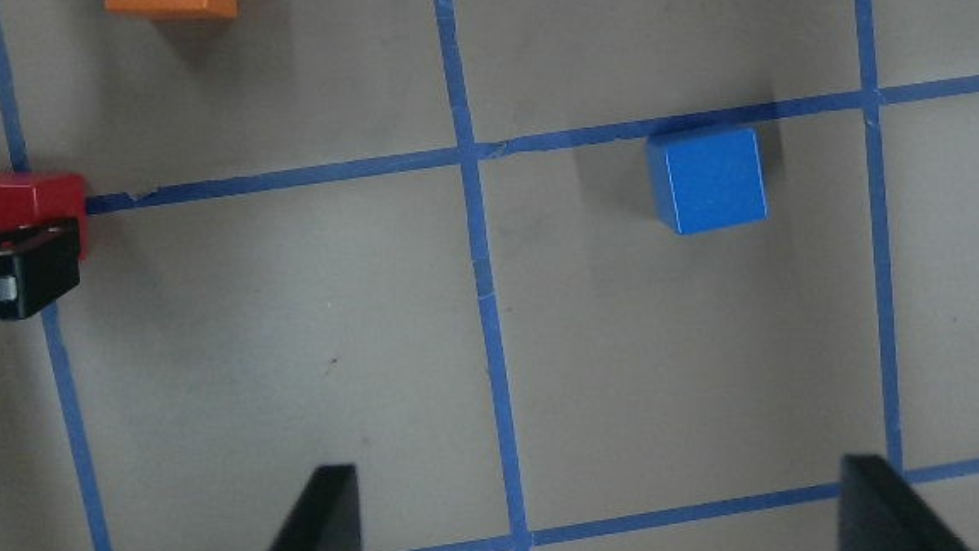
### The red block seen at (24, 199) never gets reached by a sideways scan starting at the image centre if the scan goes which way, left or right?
Right.

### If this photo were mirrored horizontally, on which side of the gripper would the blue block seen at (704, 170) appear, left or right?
Left.

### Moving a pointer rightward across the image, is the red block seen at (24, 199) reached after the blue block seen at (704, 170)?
No.

